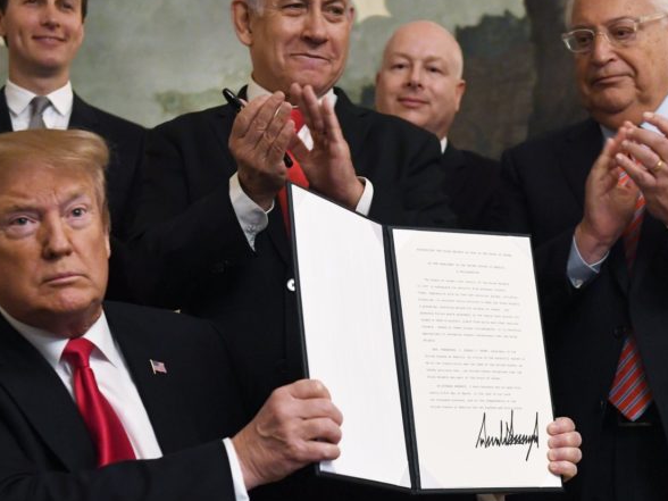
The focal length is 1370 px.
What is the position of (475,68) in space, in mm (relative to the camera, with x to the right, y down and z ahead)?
(579, -743, 5619)

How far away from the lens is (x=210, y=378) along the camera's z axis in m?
2.84

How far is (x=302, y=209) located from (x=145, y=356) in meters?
0.51

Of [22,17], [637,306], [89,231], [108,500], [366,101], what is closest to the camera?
[108,500]

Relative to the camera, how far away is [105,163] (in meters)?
2.80

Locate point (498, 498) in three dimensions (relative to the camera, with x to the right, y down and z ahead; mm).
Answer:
(366, 552, 3028)

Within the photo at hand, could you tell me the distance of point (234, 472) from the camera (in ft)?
7.65

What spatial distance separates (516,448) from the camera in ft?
8.67

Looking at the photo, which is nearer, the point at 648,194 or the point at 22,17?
the point at 648,194

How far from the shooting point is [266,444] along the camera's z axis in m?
2.34

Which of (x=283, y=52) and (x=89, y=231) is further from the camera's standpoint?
(x=283, y=52)

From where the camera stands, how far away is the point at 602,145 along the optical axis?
351 centimetres

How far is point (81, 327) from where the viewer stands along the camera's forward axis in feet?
8.75

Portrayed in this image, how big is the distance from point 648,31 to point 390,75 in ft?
6.49

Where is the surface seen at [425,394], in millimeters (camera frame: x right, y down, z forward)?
(174, 274, 2592)

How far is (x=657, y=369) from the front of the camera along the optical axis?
123 inches

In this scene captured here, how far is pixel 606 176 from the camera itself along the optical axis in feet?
10.2

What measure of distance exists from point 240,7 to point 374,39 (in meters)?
2.19

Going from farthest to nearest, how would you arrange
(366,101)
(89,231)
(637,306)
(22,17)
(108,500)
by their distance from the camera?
1. (366,101)
2. (22,17)
3. (637,306)
4. (89,231)
5. (108,500)

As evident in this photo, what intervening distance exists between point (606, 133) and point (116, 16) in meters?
2.64

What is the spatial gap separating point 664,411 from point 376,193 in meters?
0.83

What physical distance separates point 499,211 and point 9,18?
191 cm

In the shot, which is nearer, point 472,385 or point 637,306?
point 472,385
